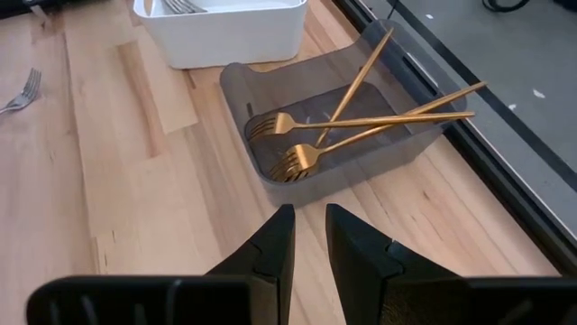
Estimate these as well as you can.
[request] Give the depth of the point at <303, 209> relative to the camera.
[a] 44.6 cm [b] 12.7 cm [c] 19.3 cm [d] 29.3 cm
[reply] d
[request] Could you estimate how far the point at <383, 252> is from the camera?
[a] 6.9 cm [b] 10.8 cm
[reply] a
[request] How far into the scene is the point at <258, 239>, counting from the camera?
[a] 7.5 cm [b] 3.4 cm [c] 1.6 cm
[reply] a
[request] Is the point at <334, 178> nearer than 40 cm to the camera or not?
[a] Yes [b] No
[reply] a
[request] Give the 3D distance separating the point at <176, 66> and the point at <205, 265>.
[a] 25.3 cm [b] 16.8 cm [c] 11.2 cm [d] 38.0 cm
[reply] a
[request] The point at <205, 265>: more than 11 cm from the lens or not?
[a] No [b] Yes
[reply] b
